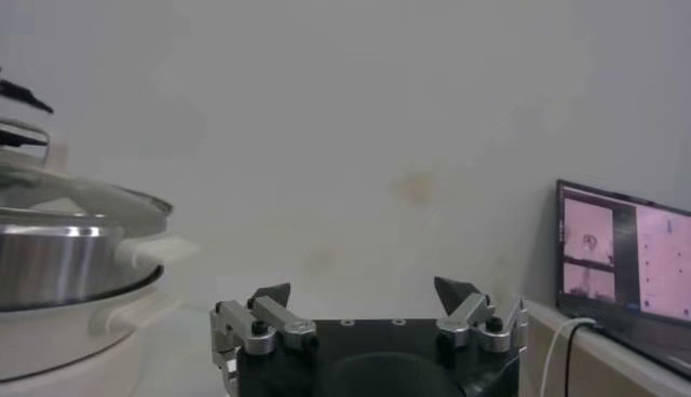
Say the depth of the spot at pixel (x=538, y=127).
29.1 in

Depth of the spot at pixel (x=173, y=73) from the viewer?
26.0 in

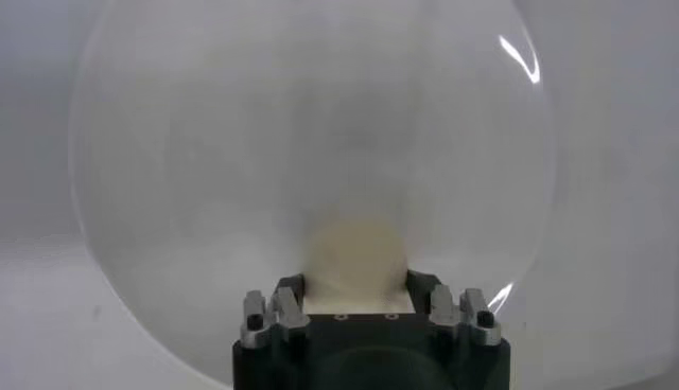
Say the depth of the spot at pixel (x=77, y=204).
7.3 in

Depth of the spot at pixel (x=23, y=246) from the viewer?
7.6 in

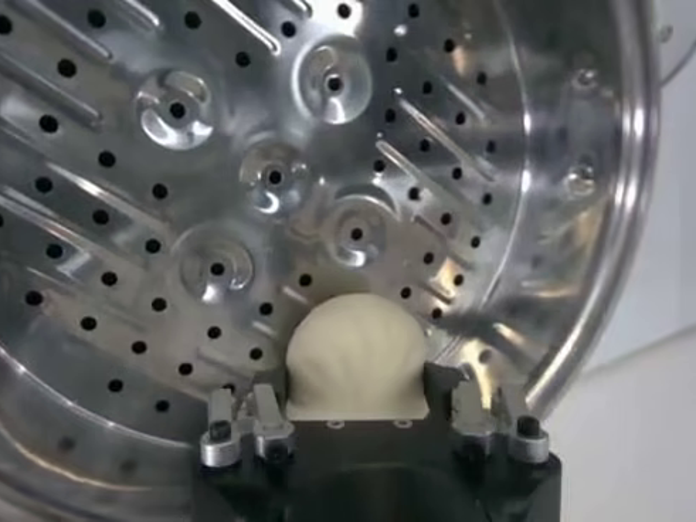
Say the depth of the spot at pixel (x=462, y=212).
10.0 in

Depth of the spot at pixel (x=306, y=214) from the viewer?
9.0 in

